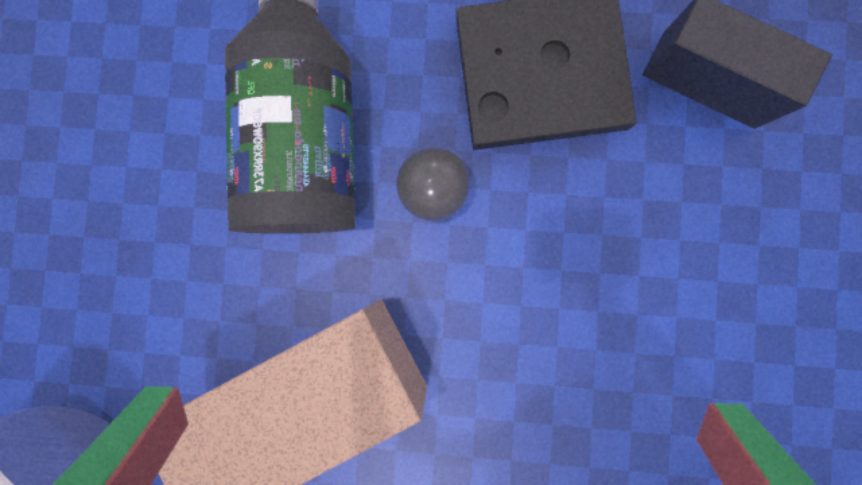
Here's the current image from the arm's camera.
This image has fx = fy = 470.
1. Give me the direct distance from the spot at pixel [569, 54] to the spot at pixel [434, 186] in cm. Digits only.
11
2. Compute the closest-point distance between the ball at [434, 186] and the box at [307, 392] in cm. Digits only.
5
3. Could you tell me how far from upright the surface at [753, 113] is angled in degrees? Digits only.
0
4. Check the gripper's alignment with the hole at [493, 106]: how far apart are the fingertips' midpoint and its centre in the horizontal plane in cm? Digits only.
12
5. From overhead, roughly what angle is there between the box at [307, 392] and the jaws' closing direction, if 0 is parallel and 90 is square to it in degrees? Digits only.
30
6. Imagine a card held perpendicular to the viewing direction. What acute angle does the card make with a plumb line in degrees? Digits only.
87
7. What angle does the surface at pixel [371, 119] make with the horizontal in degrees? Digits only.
0
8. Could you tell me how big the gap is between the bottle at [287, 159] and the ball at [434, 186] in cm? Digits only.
2
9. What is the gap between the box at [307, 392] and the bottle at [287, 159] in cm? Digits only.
4
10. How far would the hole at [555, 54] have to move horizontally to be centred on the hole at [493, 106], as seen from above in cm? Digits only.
5
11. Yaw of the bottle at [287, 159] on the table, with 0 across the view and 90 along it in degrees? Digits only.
88
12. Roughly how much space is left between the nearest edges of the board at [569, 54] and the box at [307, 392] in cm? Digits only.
10
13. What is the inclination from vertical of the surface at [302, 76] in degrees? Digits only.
62
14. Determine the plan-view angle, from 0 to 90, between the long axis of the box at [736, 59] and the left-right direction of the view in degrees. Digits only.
27
